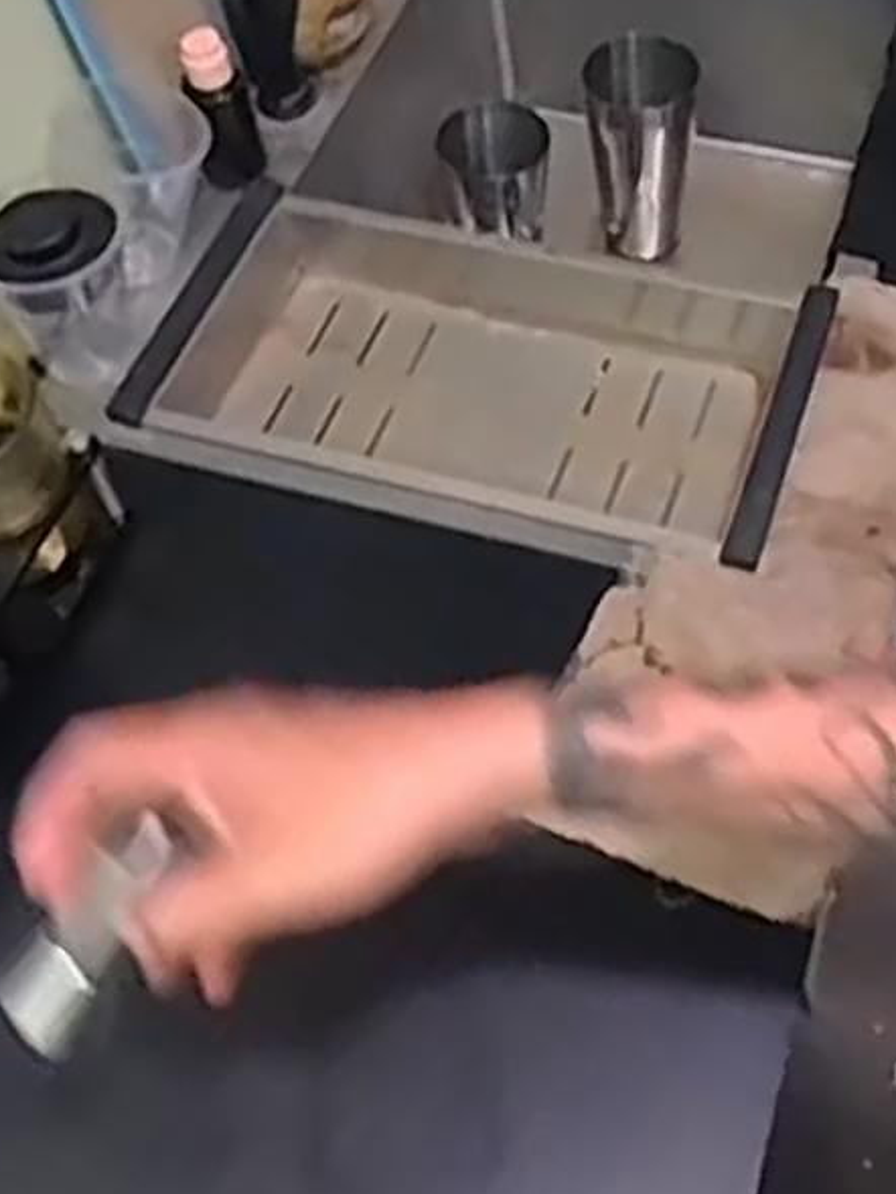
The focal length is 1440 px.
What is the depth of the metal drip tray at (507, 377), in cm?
86.8
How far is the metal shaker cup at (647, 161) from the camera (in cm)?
113.3
